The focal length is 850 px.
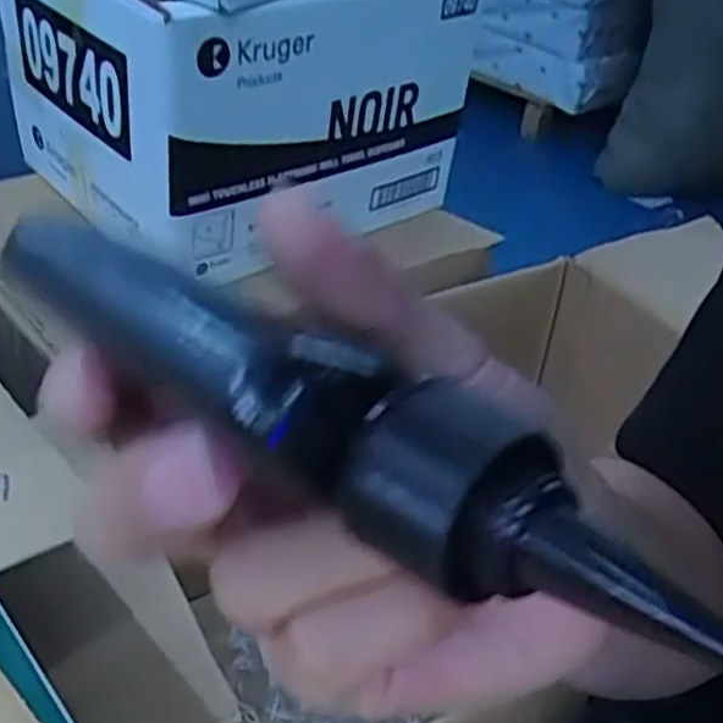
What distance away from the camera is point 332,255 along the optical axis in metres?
0.91

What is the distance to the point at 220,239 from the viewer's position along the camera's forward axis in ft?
2.59

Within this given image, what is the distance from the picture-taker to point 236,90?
2.336ft

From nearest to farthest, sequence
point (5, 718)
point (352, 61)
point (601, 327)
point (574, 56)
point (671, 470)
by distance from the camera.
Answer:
point (5, 718)
point (671, 470)
point (352, 61)
point (601, 327)
point (574, 56)

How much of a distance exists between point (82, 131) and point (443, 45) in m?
0.37

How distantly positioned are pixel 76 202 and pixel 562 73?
2.20m

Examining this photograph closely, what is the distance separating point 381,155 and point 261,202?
154 millimetres

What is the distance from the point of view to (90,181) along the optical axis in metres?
0.83

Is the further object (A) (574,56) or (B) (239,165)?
(A) (574,56)

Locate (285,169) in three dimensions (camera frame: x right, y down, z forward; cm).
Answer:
(-7.1, -17.7, 78.7)

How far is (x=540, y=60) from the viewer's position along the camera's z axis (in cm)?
271.7

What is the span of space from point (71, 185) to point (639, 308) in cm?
61.3

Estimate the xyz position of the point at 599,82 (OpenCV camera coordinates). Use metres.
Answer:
(0.743, -0.874, 2.731)

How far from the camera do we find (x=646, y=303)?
3.049 ft

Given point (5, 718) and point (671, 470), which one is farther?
point (671, 470)

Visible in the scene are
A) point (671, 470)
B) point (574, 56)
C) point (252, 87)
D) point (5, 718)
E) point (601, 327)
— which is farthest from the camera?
point (574, 56)

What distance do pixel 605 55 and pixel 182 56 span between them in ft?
7.58

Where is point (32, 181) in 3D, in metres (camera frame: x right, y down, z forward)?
(-0.371, -0.203, 0.948)

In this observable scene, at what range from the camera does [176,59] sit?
714 mm

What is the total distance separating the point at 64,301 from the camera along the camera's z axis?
0.79 m

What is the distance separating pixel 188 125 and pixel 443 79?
29.1cm

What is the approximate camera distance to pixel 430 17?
0.83 m

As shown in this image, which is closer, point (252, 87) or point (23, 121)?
point (252, 87)
